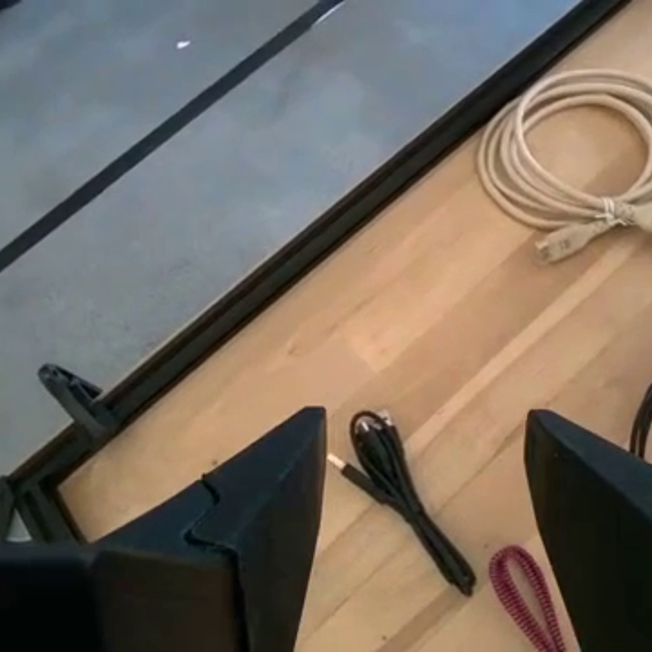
gripper centering move for the cream coil at (602, 162) - 16.5 cm right, then 2.5 cm up
